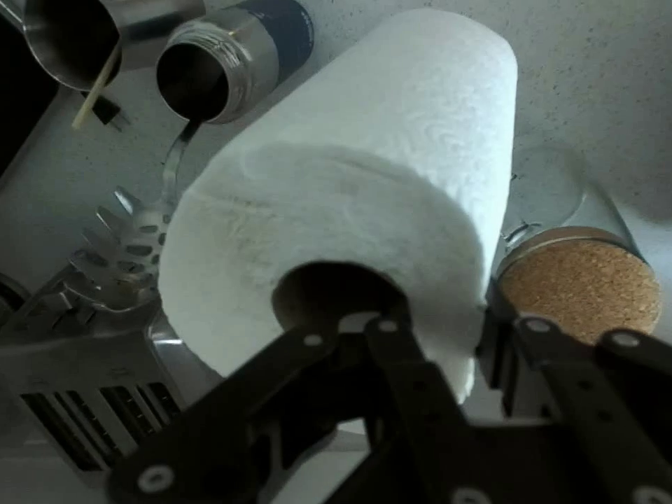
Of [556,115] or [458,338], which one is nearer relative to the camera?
[458,338]

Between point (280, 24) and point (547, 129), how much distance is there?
0.908 feet

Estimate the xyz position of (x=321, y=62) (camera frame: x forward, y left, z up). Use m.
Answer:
(0.514, 0.014, 0.189)

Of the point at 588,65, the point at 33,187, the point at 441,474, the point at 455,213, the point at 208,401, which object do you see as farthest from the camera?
the point at 33,187

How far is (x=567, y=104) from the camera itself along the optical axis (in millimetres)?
494

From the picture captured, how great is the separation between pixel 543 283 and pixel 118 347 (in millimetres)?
400

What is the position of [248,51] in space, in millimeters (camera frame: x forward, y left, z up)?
(359, 61, 140)

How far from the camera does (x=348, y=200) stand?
0.136 m

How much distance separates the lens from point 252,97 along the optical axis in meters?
0.383

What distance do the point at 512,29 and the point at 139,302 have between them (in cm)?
40.1

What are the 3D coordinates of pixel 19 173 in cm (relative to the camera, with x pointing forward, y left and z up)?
(66.5, 40.8, 10.1)

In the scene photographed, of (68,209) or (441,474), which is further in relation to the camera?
(68,209)

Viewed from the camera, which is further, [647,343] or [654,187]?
[654,187]

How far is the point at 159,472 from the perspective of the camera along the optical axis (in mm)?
82

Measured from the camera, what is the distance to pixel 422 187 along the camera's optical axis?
0.132 m

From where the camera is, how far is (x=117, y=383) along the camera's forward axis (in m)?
0.539

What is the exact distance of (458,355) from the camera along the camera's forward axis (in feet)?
0.513

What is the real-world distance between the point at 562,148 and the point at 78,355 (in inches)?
21.10

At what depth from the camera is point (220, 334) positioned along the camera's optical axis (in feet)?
0.542

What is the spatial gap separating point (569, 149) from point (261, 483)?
507mm

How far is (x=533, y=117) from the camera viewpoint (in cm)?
50.6

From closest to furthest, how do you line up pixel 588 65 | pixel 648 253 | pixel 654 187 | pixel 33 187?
1. pixel 588 65
2. pixel 654 187
3. pixel 648 253
4. pixel 33 187

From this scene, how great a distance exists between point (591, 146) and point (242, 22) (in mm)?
353
